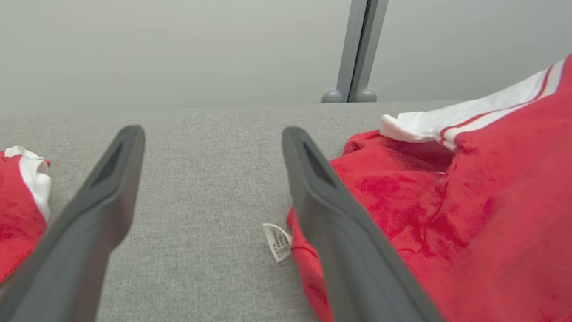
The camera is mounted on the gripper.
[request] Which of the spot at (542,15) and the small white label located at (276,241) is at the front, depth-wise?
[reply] I'd say the small white label located at (276,241).
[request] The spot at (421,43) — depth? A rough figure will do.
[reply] Roughly 722 mm from the viewpoint.
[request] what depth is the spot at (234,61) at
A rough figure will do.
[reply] Approximately 666 mm.
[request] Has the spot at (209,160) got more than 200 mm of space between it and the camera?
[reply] Yes
